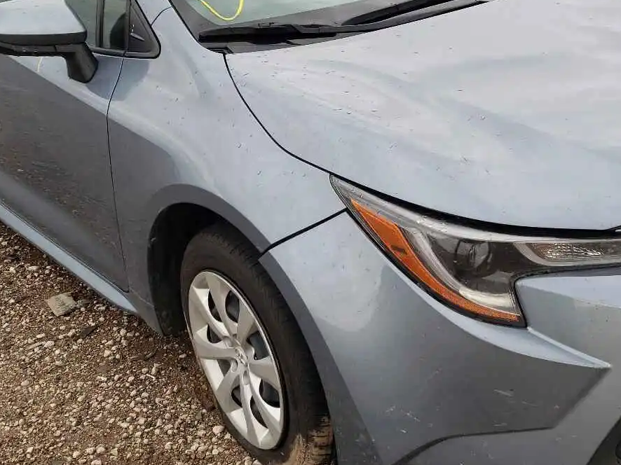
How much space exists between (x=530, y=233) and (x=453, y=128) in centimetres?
32

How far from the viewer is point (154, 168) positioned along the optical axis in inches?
89.1

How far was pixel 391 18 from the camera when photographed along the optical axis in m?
2.38

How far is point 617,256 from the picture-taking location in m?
1.65

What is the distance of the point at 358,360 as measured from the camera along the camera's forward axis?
1800 millimetres

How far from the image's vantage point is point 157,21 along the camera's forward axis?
7.63ft

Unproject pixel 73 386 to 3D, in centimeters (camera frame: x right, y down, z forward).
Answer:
(-77, 50, 290)

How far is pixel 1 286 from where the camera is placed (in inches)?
141

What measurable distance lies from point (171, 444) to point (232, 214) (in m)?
0.89

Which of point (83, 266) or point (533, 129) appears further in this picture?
point (83, 266)

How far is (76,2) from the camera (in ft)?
8.64

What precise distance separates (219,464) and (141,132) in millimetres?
943

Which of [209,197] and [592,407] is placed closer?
[592,407]

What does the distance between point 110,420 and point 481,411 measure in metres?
1.39

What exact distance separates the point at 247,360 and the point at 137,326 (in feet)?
3.48

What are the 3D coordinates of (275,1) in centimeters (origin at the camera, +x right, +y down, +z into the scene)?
(-10, -65, 241)

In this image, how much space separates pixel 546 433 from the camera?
5.56 ft

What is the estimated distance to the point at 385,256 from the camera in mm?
1746

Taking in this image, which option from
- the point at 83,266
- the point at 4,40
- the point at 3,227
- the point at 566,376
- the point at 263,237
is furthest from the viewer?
the point at 3,227

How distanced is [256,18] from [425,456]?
124 cm

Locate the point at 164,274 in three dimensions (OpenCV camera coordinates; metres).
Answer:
(-0.41, 0.12, 2.47)

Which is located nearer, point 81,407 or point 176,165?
point 176,165

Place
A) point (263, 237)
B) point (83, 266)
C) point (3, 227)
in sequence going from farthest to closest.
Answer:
point (3, 227)
point (83, 266)
point (263, 237)
